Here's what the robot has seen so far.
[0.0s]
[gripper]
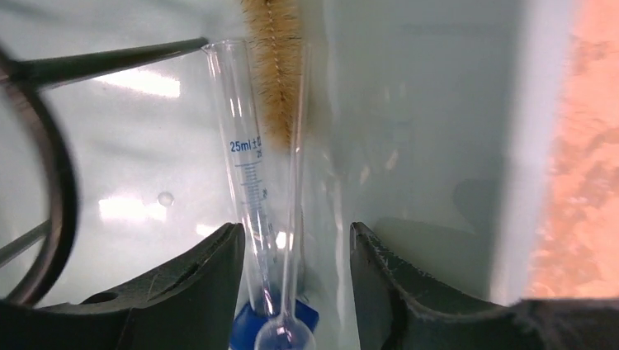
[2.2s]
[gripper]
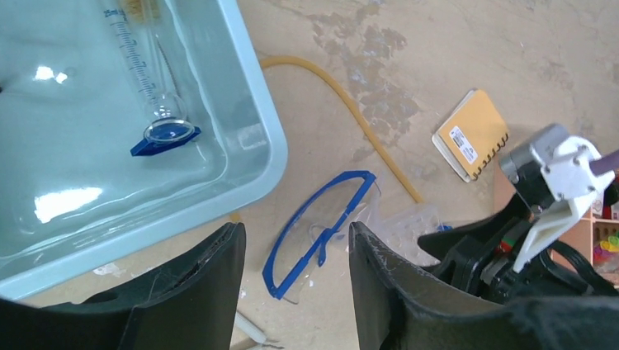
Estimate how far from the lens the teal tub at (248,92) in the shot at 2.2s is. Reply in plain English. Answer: The distance from the camera to the teal tub at (248,92) in the shot at 2.2s is 211 millimetres.
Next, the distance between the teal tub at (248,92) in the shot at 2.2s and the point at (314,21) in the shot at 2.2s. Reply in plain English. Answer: The teal tub at (248,92) in the shot at 2.2s and the point at (314,21) in the shot at 2.2s are 219 millimetres apart.
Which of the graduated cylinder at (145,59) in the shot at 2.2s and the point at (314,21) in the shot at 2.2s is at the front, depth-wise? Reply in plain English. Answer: Measured from the camera, the closer of the graduated cylinder at (145,59) in the shot at 2.2s and the point at (314,21) in the shot at 2.2s is the graduated cylinder at (145,59) in the shot at 2.2s.
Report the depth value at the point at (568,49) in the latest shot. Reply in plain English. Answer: The photo places the point at (568,49) in the latest shot at a depth of 564 millimetres.
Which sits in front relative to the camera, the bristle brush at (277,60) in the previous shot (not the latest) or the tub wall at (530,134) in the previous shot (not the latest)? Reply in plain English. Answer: Of the bristle brush at (277,60) in the previous shot (not the latest) and the tub wall at (530,134) in the previous shot (not the latest), the camera is closer to the bristle brush.
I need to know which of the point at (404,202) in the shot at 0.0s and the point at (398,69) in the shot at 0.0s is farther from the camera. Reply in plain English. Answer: Of the point at (404,202) in the shot at 0.0s and the point at (398,69) in the shot at 0.0s, the one sitting further away is the point at (404,202) in the shot at 0.0s.
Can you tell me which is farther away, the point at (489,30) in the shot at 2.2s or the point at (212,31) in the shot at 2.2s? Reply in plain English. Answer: As for the point at (489,30) in the shot at 2.2s and the point at (212,31) in the shot at 2.2s, the farther away is the point at (489,30) in the shot at 2.2s.
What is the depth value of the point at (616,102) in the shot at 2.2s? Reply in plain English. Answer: From where the picture was taken, the point at (616,102) in the shot at 2.2s is about 608 millimetres away.
